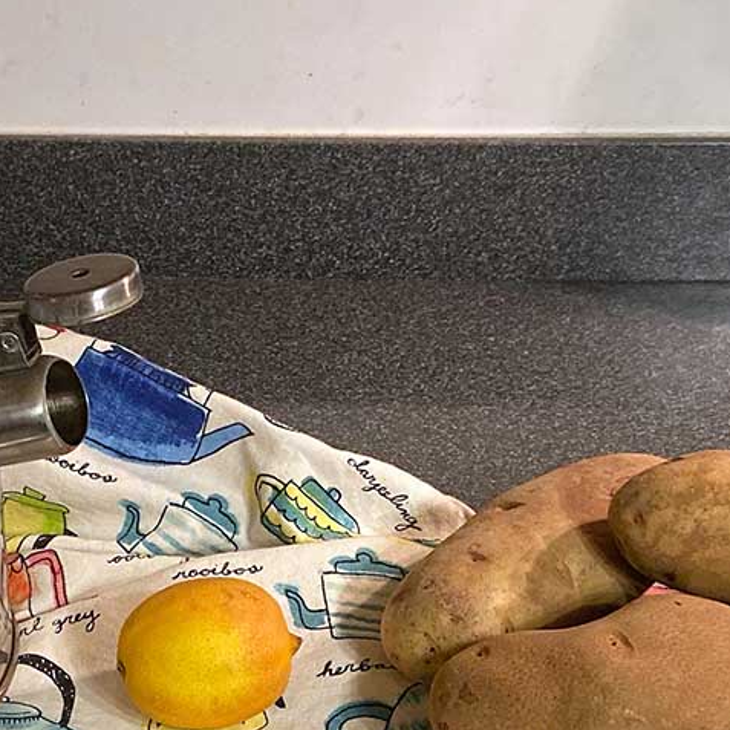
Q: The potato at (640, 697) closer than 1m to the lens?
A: yes
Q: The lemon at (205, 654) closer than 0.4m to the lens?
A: no
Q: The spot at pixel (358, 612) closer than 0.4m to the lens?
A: no
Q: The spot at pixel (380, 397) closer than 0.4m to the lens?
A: no
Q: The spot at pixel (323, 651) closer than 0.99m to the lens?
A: yes
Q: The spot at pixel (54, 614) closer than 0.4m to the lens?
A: no
